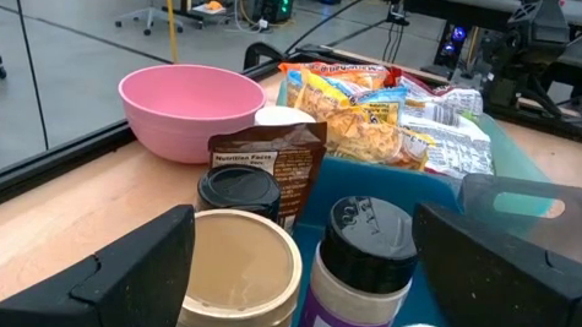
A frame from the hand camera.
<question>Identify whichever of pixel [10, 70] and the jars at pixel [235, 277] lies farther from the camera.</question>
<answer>pixel [10, 70]</answer>
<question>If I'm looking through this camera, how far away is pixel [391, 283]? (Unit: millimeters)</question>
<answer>178 millimeters</answer>
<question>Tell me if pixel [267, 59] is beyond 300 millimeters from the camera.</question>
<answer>yep</answer>
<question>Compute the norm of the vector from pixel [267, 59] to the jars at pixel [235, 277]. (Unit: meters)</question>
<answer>0.646 meters</answer>
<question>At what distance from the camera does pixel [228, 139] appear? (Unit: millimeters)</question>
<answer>234 millimeters</answer>
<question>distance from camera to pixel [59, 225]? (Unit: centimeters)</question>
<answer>30.8 centimeters</answer>
